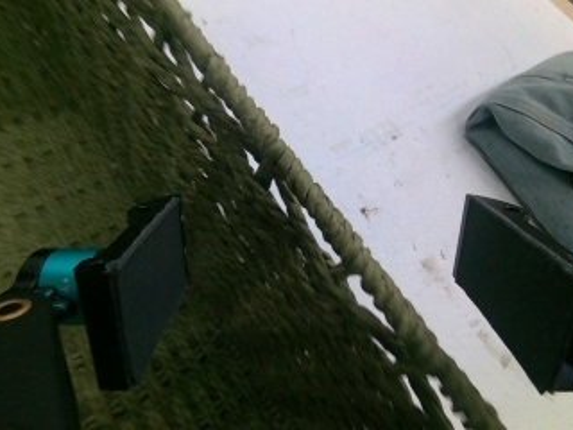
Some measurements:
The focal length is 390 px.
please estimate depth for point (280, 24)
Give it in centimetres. roughly 31.0 centimetres
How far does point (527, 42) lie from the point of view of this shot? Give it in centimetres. roughly 43.8 centimetres
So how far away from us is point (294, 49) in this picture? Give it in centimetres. roughly 30.0 centimetres
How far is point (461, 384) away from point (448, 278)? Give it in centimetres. roughly 17.9 centimetres
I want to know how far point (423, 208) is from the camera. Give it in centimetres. roughly 26.3 centimetres
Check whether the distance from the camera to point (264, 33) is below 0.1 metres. no
